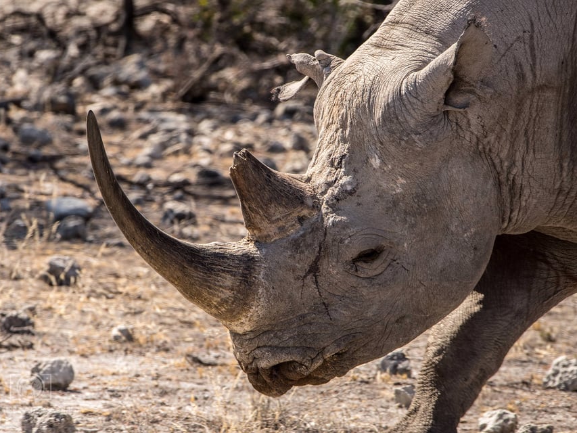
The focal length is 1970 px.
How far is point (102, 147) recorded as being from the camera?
6.51 meters

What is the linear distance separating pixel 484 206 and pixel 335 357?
0.82 m

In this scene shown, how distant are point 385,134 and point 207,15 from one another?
62.1 ft

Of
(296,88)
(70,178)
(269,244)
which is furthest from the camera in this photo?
(70,178)

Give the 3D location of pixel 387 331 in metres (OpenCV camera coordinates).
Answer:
(0.37, 0.43, 7.30)

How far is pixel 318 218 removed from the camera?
7.11 meters

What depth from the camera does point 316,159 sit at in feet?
24.7

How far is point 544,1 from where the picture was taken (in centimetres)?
764

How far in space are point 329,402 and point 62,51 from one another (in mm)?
18814

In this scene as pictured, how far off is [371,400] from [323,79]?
106 inches

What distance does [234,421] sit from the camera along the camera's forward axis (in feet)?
28.8

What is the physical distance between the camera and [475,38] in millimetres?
6970

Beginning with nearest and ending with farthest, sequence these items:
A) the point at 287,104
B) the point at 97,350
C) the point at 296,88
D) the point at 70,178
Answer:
the point at 296,88
the point at 97,350
the point at 70,178
the point at 287,104

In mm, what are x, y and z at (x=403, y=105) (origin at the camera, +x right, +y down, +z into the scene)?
(423, -409, 7240)

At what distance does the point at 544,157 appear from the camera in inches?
303

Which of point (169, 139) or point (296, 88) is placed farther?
point (169, 139)

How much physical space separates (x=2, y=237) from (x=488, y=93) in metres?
7.06

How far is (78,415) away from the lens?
9.27 m

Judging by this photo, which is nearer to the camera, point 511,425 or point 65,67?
point 511,425

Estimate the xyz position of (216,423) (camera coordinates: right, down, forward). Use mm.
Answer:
(-329, 952, 9041)

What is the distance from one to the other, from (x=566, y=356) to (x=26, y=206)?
232 inches

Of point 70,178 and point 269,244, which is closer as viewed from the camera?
point 269,244

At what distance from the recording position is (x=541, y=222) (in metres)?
8.10
